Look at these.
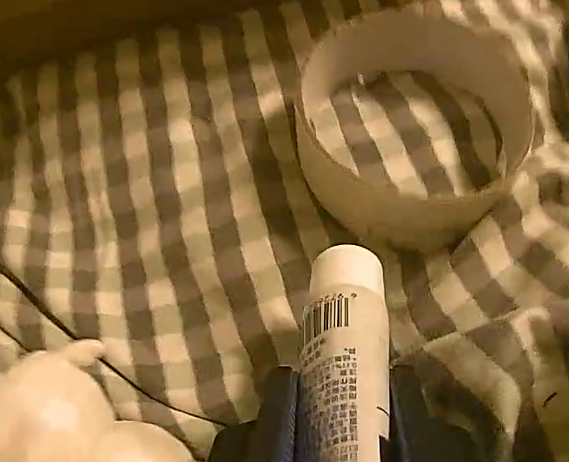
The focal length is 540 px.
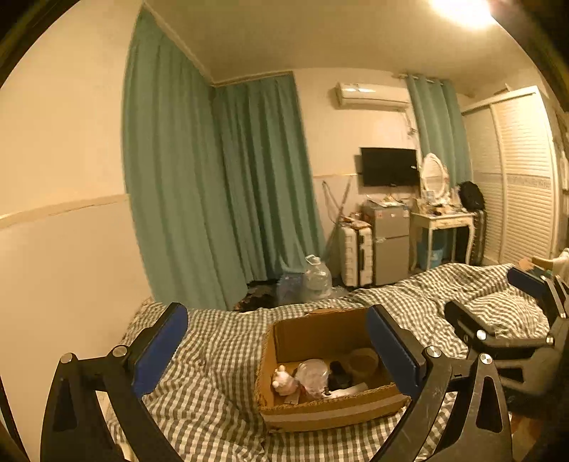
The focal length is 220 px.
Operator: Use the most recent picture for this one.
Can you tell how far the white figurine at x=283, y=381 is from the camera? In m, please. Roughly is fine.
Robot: 0.41 meters.
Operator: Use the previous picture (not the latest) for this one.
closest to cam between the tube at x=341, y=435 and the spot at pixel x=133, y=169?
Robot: The tube at x=341, y=435.
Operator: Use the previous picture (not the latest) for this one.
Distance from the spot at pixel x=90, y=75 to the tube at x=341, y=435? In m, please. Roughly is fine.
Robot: 0.18 meters.
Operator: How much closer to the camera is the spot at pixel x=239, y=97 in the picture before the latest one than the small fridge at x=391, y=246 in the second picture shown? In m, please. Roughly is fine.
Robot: 1.76 meters.
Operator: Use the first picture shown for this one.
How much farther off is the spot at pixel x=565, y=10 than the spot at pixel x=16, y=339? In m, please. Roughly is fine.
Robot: 0.05 meters.
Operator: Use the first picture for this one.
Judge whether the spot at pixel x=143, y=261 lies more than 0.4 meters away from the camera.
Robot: No.
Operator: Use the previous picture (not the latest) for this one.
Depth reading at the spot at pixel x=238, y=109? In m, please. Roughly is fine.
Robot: 0.20 meters.
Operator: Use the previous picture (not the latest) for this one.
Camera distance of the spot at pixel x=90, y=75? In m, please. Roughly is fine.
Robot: 0.21 meters.
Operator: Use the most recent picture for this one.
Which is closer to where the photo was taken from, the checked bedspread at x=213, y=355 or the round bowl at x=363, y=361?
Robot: The round bowl.
